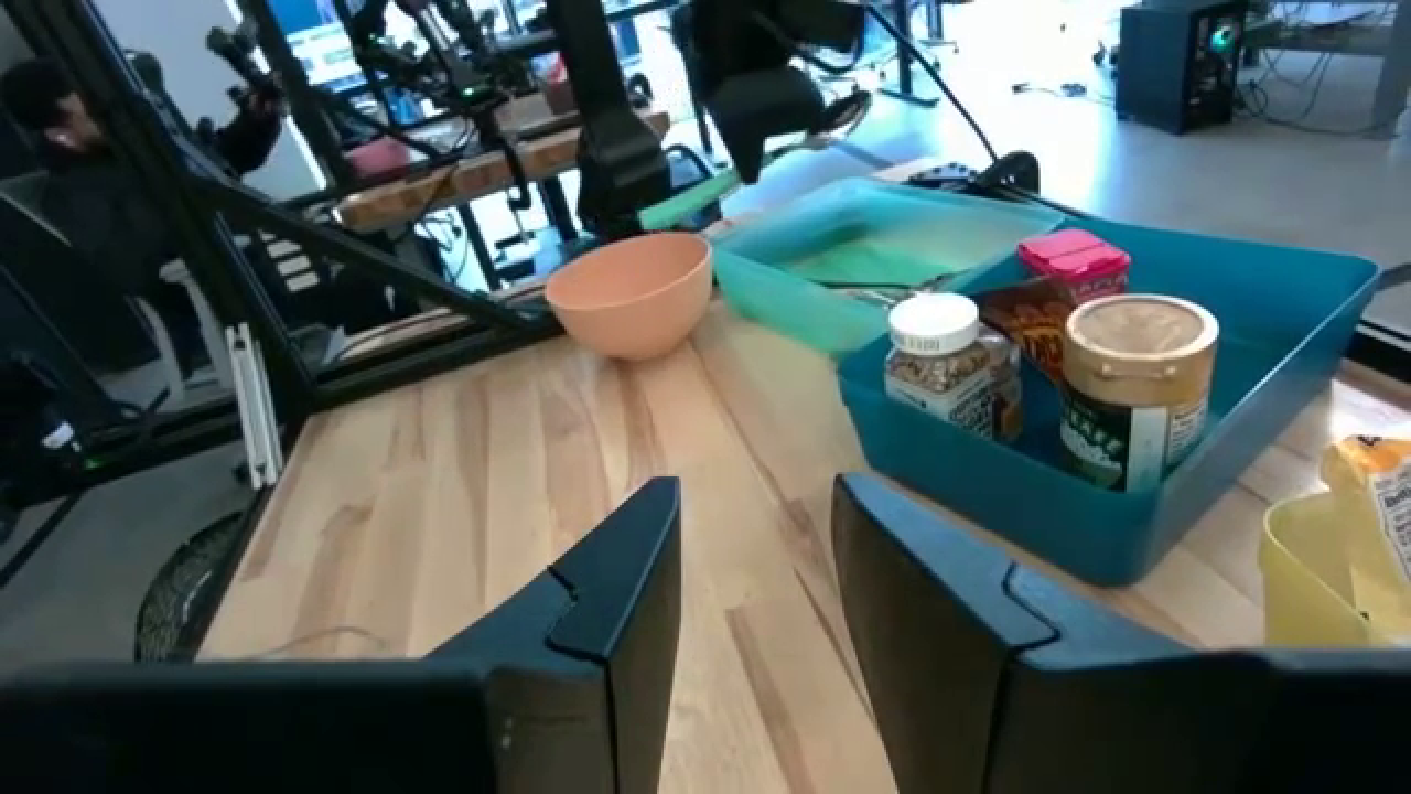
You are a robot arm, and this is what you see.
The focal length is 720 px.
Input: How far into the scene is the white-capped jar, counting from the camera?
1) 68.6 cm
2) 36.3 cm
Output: 2
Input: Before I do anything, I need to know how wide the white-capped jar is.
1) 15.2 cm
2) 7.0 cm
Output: 2
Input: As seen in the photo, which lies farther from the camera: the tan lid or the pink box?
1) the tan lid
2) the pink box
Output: 2
